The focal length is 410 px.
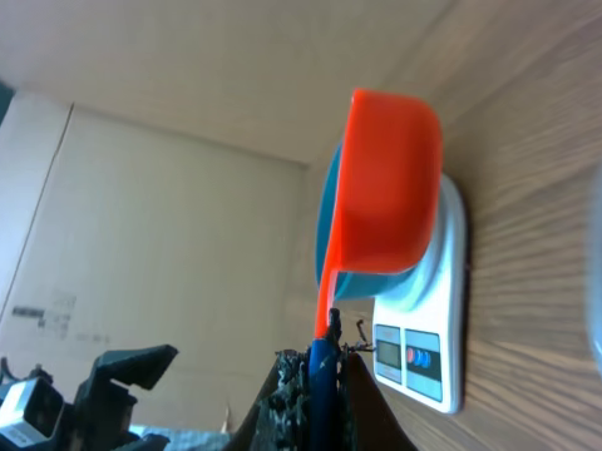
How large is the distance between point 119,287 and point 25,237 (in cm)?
26.1

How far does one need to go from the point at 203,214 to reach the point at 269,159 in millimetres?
245

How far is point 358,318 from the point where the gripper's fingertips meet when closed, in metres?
0.498

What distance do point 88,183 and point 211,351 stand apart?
1.823ft

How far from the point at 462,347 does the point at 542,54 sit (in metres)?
0.241

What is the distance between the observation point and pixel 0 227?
1.087 m

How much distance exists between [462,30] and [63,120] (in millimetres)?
1073

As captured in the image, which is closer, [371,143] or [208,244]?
[371,143]

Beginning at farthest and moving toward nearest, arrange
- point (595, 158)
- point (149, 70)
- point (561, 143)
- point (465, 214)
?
point (149, 70) > point (465, 214) > point (561, 143) > point (595, 158)

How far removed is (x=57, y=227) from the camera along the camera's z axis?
3.623 feet

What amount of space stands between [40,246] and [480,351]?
1124 millimetres

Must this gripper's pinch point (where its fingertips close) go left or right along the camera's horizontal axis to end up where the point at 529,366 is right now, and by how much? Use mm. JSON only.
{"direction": "right", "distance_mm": 144}

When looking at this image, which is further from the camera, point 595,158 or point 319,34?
point 319,34

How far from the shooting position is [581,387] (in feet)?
0.717

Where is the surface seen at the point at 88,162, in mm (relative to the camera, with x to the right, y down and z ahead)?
(-564, -169, 1132)

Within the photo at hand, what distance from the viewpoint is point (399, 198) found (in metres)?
0.107

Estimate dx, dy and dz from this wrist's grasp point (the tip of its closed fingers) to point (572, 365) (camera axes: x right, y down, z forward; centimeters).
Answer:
(15.2, 4.8, 13.2)

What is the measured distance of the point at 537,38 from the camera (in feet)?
1.005

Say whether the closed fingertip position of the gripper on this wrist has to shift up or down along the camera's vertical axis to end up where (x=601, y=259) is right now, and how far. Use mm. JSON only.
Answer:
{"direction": "up", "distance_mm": 22}

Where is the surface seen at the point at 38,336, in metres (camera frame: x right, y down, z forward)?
(-0.655, 0.278, 1.072)

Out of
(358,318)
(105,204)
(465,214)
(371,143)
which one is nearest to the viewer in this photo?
(371,143)

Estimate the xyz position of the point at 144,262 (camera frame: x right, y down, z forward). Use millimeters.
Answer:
(-415, 99, 1128)

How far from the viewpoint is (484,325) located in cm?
30.9

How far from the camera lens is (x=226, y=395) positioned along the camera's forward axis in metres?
1.119

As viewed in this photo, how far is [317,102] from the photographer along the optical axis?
2.570ft

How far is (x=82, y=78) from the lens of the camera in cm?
91.8
